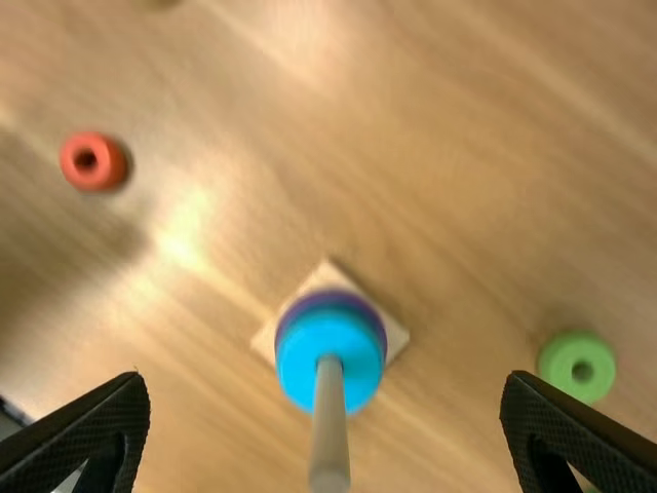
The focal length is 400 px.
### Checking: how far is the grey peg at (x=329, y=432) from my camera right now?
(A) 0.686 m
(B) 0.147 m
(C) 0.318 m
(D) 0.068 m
(B)

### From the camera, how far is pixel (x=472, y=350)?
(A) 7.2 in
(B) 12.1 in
(B)

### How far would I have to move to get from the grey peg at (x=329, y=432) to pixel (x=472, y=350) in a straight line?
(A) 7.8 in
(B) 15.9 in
(A)

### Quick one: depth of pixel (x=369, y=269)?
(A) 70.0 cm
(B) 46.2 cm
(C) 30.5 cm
(C)

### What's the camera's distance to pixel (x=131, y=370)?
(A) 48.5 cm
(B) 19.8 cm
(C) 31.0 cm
(C)

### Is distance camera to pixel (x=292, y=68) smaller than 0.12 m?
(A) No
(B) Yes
(A)

